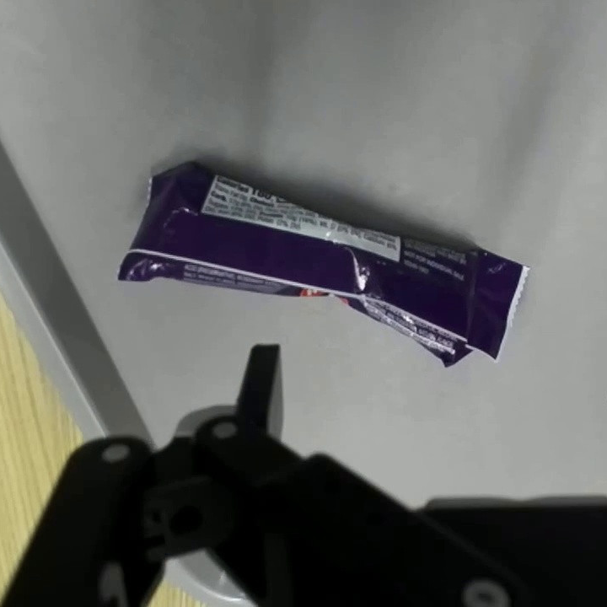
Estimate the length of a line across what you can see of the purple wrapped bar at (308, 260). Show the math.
Physical size ≈ 14.2 cm
Edge pixels: (143, 217), (512, 314)
Apparent size = sqrt((512 - 143)^2 + (314 - 217)^2) = 382 px
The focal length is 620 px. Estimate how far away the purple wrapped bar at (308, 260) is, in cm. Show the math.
Depth = focal length * physical size / apparent size = 620 * 14.2 / 382 = 23.0 cm
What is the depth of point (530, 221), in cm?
23.7
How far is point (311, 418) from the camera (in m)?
0.281
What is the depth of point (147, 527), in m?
0.103
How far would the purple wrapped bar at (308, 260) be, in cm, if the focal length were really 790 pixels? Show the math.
Depth = focal length * physical size / apparent size = 790 * 14.2 / 382 = 29.4 cm
